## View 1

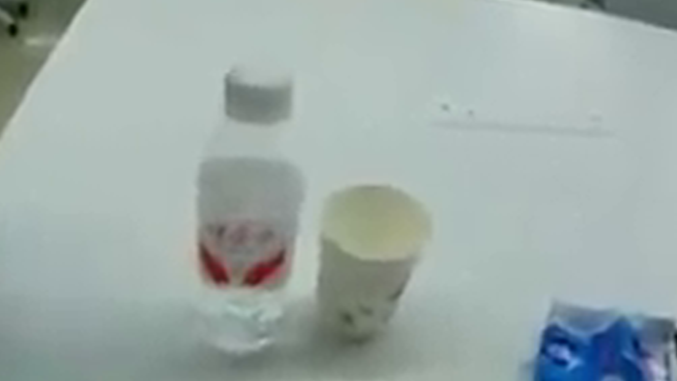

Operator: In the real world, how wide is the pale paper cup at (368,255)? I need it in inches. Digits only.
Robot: 2.3
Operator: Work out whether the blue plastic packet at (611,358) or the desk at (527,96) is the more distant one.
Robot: desk
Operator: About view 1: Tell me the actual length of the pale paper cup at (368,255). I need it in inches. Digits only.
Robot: 3.8
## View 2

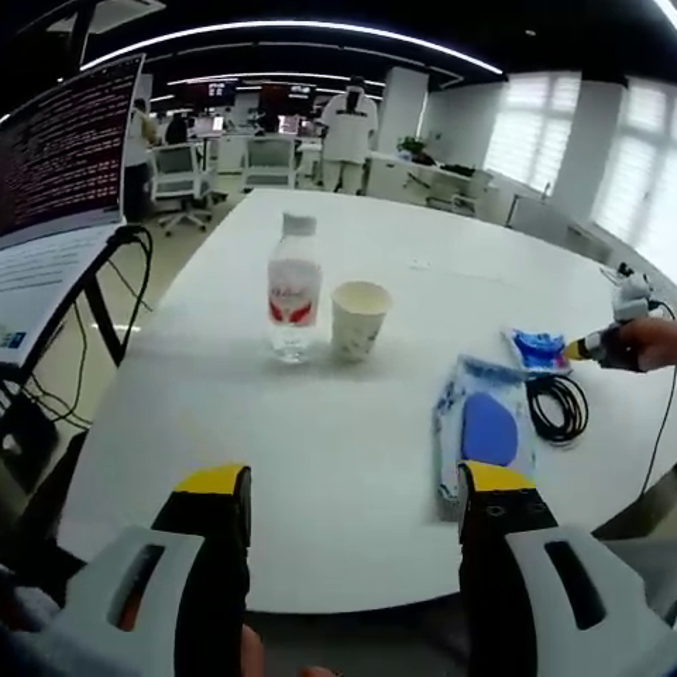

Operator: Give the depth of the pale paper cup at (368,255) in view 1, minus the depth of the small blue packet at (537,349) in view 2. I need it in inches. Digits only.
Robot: -4.6
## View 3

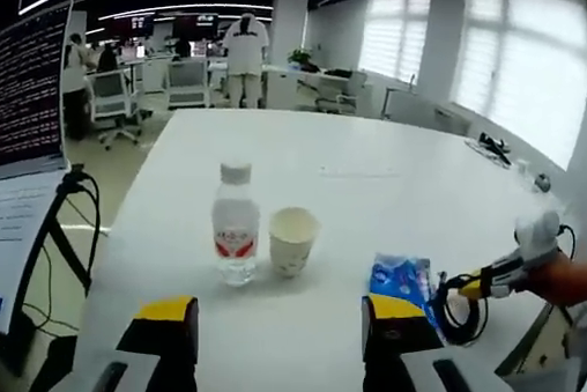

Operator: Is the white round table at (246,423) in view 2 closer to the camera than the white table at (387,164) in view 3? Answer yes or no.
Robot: yes
